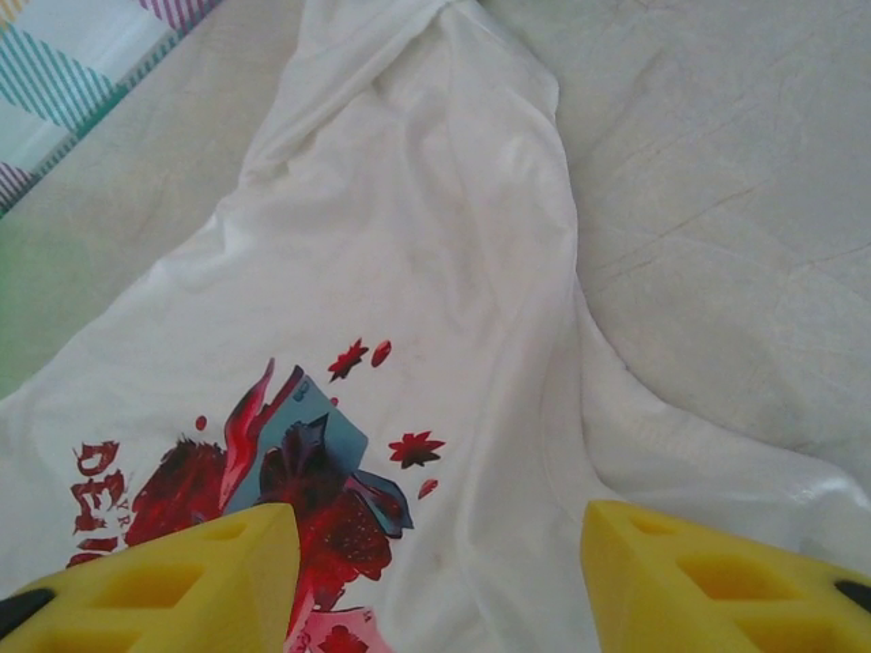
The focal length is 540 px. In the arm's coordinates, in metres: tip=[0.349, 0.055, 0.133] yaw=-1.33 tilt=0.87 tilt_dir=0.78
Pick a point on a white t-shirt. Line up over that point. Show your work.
White t-shirt: pixel (370, 350)
Spot straight below the gripper: (612, 497)
Error right in the picture ≈ -0.111 m
Error up in the picture ≈ 0.067 m
Picture right, in the arm's axes = (cos(yaw), sin(yaw)) = (cos(-1.33), sin(-1.33)) = (0.238, -0.971)
Picture up, in the arm's axes = (-sin(yaw), cos(yaw)) = (0.971, 0.238)
Move = error right * picture right + error up * picture up = -0.111 * (0.238, -0.971) + 0.067 * (0.971, 0.238) = (0.039, 0.124) m
Target = tip + move = (0.349, 0.055) + (0.039, 0.124) = (0.388, 0.179) m
Distance to move = sqrt(0.039^2 + 0.124^2) = 0.130 m
Lined up to begin with (within 0.02 m)? 0.130 >= 0.02, so no
